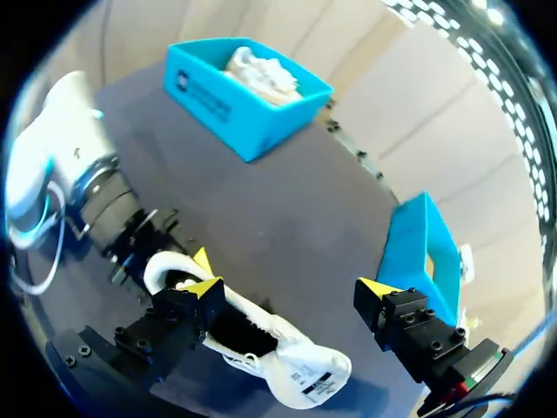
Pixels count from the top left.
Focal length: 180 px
Comparing the surface at [166, 266] and the surface at [407, 168], the more distant object is the surface at [407, 168].
The surface at [393, 144] appears at a camera distance of 173.5 cm.
As for the surface at [308, 98] and the surface at [417, 153], the farther away is the surface at [417, 153].
